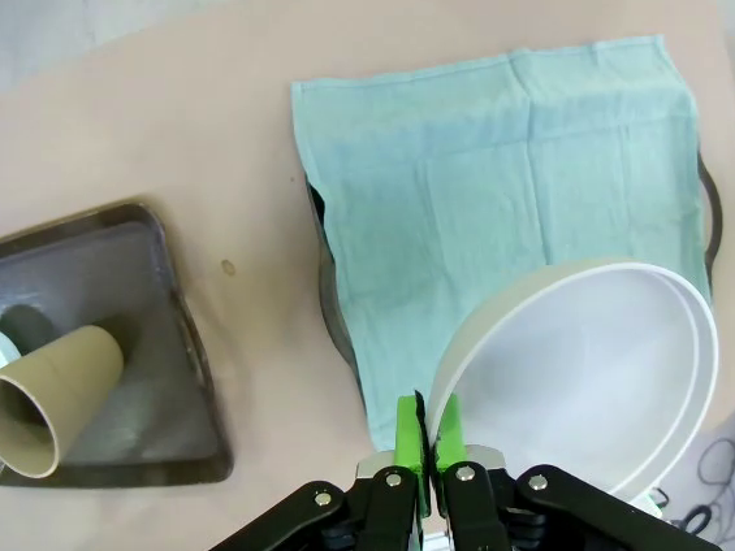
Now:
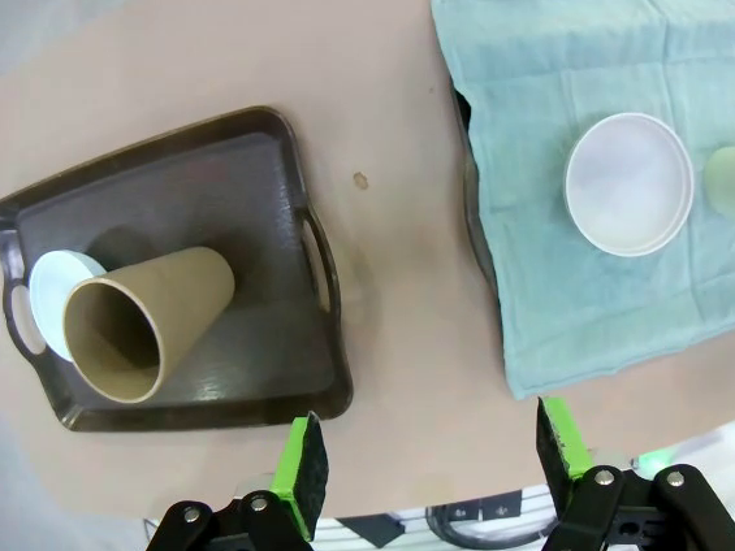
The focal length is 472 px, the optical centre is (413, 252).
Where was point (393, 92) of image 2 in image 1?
[256, 183]
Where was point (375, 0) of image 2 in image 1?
[240, 90]
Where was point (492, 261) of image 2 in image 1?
[351, 346]
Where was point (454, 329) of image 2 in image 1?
[324, 402]
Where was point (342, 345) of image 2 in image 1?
[221, 417]
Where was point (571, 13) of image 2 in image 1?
[431, 98]
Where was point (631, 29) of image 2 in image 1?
[491, 112]
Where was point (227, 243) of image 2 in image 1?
[113, 323]
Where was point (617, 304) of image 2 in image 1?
hidden
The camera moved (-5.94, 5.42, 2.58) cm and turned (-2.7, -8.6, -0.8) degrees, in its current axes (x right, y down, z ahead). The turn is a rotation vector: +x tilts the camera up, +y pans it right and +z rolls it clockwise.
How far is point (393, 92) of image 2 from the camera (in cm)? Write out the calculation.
In image 1: (256, 183)
Lens distortion: too large to triangulate
Estimated depth ≈ 38.4 cm
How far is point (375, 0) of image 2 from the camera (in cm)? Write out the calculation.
In image 1: (240, 90)
Lens distortion: too large to triangulate
Estimated depth ≈ 36.7 cm
